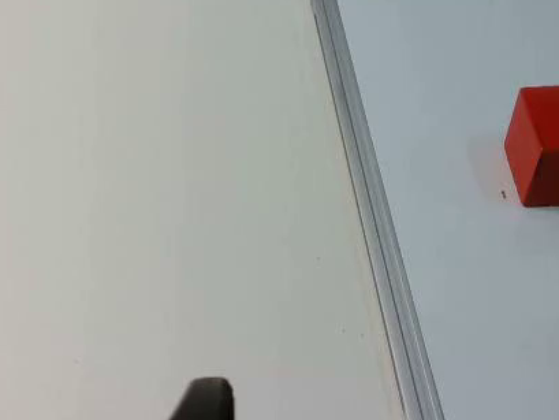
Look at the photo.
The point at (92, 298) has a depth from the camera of 453 mm.
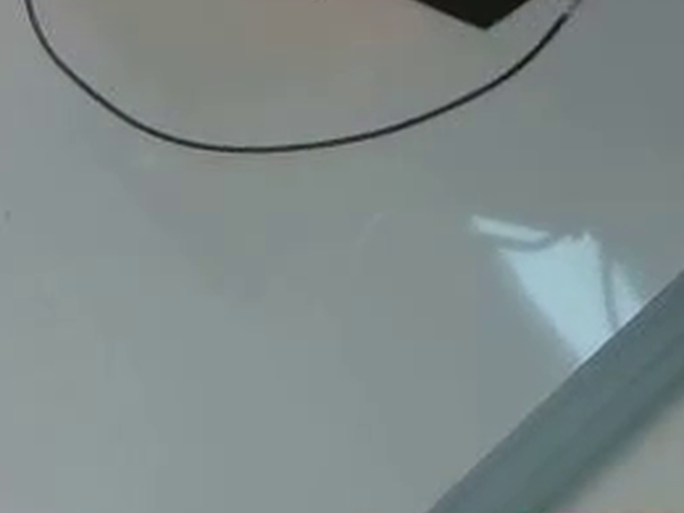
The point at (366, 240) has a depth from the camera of 386 mm.
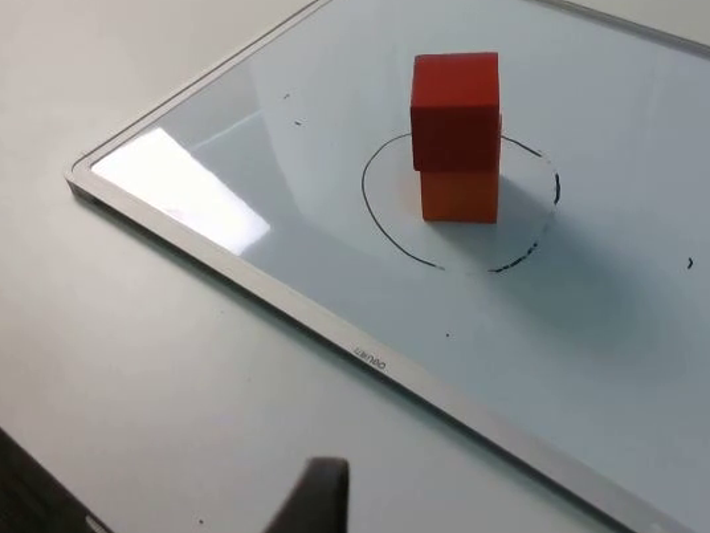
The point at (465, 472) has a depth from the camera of 417 mm.
